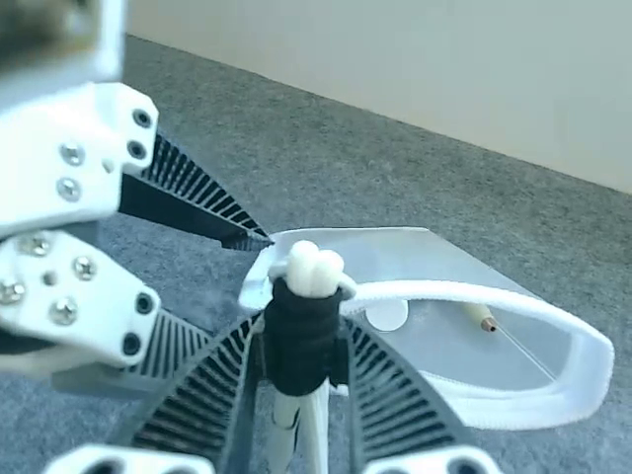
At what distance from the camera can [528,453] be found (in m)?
0.245

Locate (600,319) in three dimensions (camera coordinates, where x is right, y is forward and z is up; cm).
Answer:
(19.7, 32.3, -5.9)

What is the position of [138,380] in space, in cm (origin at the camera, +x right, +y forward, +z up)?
(-4.9, 11.7, -3.7)

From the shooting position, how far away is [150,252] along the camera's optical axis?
12.81 inches

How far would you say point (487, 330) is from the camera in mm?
299

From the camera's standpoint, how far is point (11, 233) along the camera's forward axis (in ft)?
0.316

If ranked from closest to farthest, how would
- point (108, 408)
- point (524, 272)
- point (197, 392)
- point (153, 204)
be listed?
point (197, 392), point (153, 204), point (108, 408), point (524, 272)

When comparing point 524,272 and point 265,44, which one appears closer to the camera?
point 524,272

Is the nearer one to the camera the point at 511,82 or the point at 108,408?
the point at 108,408

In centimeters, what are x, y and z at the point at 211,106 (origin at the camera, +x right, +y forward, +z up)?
(-12.6, 48.5, 14.3)

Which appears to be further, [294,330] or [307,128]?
[307,128]

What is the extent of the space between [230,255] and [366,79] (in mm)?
268

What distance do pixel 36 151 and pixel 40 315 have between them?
3.8 cm

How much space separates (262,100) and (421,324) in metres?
0.330

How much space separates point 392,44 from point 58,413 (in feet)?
1.366

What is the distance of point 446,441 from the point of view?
0.080 meters

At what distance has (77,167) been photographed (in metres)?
0.114

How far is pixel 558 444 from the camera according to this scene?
0.825 feet

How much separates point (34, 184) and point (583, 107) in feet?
1.482

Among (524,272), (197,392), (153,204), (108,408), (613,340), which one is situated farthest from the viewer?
(524,272)

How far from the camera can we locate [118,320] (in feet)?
0.370

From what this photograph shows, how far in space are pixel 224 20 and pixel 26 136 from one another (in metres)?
0.473

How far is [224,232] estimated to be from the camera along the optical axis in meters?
0.175
